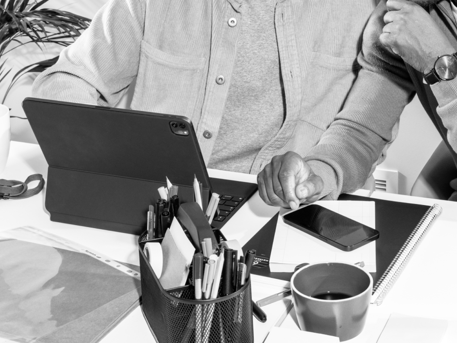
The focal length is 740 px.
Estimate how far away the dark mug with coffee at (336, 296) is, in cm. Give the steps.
Edges: (292, 293), (372, 293)
True size parallel to the image plane ≈ 10.2 cm
Size in pixels = 372 - 292 = 80 px
Depth = focal length · true size / size in pixels = 740 · 10.2 / 80 = 94.3 cm
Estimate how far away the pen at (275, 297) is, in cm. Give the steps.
Edges: (257, 304), (292, 291)
True size parallel to the image plane ≈ 5.1 cm
Size in pixels = √((292 - 257)² + (304 - 291)²) = 37 px
Depth = focal length · true size / size in pixels = 740 · 5.1 / 37 = 102.0 cm
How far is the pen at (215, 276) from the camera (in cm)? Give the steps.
Edges: (217, 256), (209, 299)
True size parallel to the image plane ≈ 5.1 cm
Size in pixels = √((217 - 209)² + (299 - 256)²) = 44 px
Depth = focal length · true size / size in pixels = 740 · 5.1 / 44 = 85.8 cm
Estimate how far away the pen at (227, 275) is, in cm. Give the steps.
Edges: (230, 248), (226, 295)
True size parallel to the image plane ≈ 5.7 cm
Size in pixels = √((230 - 226)² + (295 - 248)²) = 47 px
Depth = focal length · true size / size in pixels = 740 · 5.7 / 47 = 89.7 cm
